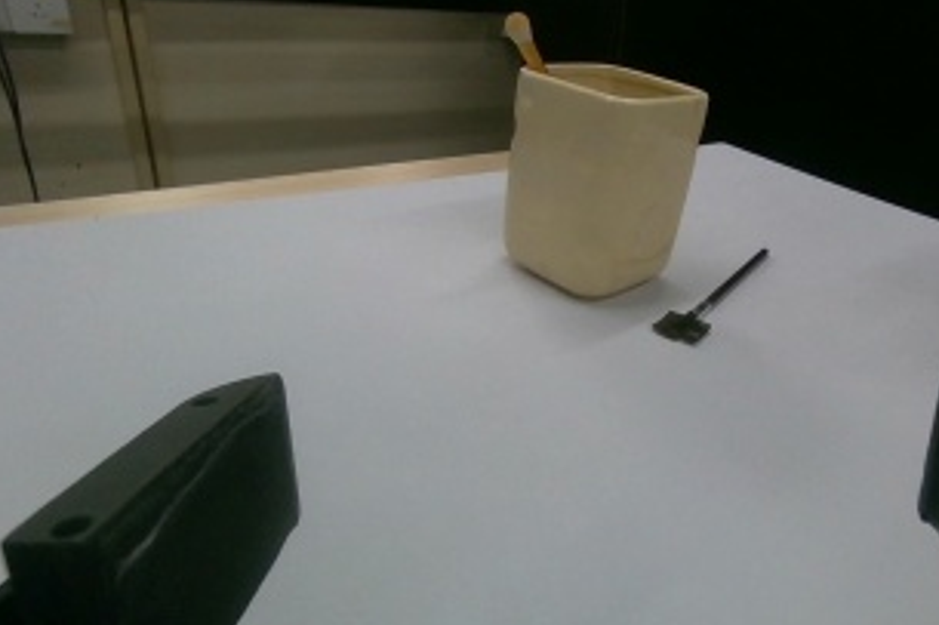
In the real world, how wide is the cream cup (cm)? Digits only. 9.9
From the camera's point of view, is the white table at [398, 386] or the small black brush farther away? small black brush
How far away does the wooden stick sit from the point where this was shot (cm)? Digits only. 34.5
